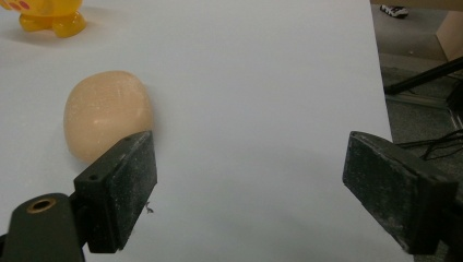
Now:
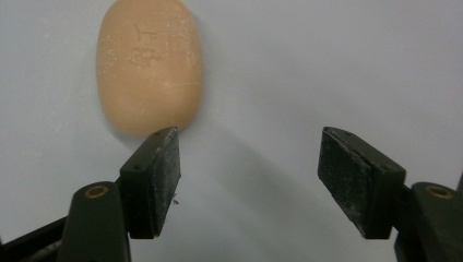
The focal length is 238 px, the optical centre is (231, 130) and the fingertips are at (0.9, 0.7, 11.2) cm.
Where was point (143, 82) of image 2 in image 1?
[101, 114]
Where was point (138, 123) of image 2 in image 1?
[99, 145]
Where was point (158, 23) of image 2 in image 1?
[111, 82]
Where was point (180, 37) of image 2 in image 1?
[129, 85]
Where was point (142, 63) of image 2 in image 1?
[100, 105]
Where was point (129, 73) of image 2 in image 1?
[89, 112]
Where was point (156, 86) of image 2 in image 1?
[112, 115]
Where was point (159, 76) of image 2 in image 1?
[114, 109]
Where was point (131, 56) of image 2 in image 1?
[91, 103]
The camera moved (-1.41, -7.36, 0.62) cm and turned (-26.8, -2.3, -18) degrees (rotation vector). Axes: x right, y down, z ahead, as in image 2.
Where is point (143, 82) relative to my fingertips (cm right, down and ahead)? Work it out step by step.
Same point in image 1: (101, 114)
Lens distortion: small
Without the rotation = (101, 114) rotated by (26.8, 2.3, 18) degrees = (121, -57)
Shift in y = -57 - 82 = -139 px
Pixels from centre = -57 - 130 = -187 px
Depth = (focal length * move down - pixels from centre * move ahead) / shift = (238 * (-7.36) - (-187) * 0.62) / (-139) = (-1751.68 - (-115.94)) / (-139) = -1635.74 / (-139) = 11.8 cm
Right of the camera = (x - centre x) * depth / focal length = (143 - 231) * 11.8 / 238 = -4.4 cm
Down from the camera = (y - centre y) * depth / focal length = (82 - 130) * 11.8 / 238 = -2.4 cm
Offset = (right, down, depth) - fingertips = (-4.4, -2.4, 11.8) - (0.9, 0.7, 11.2) = (-5.3, -3.1, 0.6) cm
If I closed now, would that point be between the fingertips? no
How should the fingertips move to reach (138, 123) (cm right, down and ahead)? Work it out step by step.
Same point in image 1: (99, 145)
Lens distortion: small
Without the rotation = (99, 145) rotated by (26.8, 2.3, 18) degrees = (116, -16)
Shift in y = -16 - 123 = -139 px
Pixels from centre = -16 - 130 = -146 px
Depth = (focal length * move down - pixels from centre * move ahead) / shift = (238 * (-7.36) - (-146) * 0.62) / (-139) = (-1751.68 - (-90.52)) / (-139) = -1661.16 / (-139) = 12.0 cm
Right of the camera = (x - centre x) * depth / focal length = (138 - 231) * 12.0 / 238 = -4.7 cm
Down from the camera = (y - centre y) * depth / focal length = (123 - 130) * 12.0 / 238 = -0.4 cm
Offset = (right, down, depth) - fingertips = (-4.7, -0.4, 12.0) - (0.9, 0.7, 11.2) = (-5.6, -1.1, 0.8) cm
If I closed now, would that point be between the fingertips? no
